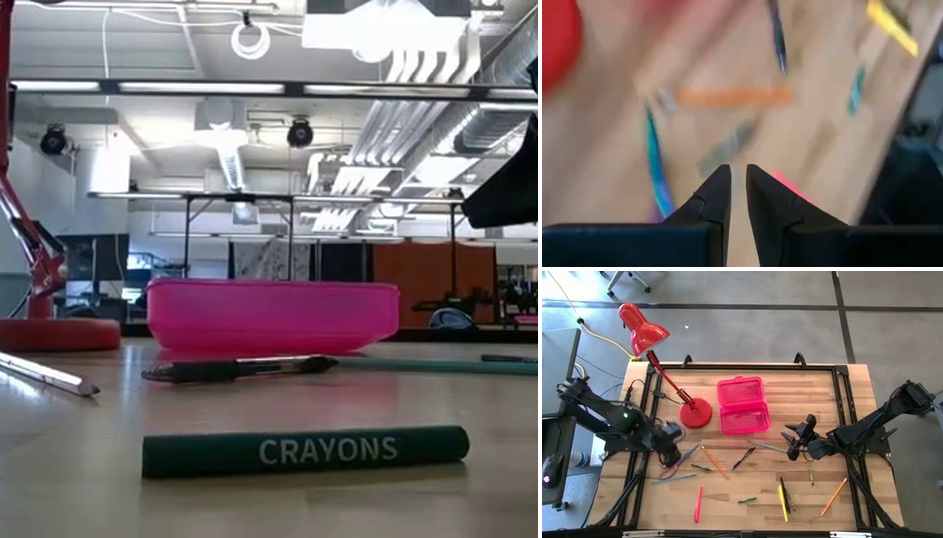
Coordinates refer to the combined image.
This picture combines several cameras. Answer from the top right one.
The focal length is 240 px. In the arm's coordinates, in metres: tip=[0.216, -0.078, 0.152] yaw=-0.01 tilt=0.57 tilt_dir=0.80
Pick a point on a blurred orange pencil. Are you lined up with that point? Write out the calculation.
Blurred orange pencil: at (734, 95)
Where the gripper would land: (666, 161)
Offset right in the image ≈ 0.082 m
Offset up in the image ≈ 0.079 m
Image right, in the arm's axes = (cos(yaw), sin(yaw)) = (cos(-0.01), sin(-0.01)) = (1.000, -0.010)
Image up, in the arm's axes = (-sin(yaw), cos(yaw)) = (0.010, 1.000)
Move = offset right × image right + offset up × image up = 0.082 × (1.000, -0.010) + 0.079 × (0.010, 1.000) = (0.083, 0.078) m
New position = tip + move = (0.216, -0.078) + (0.083, 0.078) = (0.299, 0.000) m
Distance to move = √(0.083² + 0.078²) = 0.114 m
Lined up (within 0.02 m)? 0.114 ≥ 0.02, so no
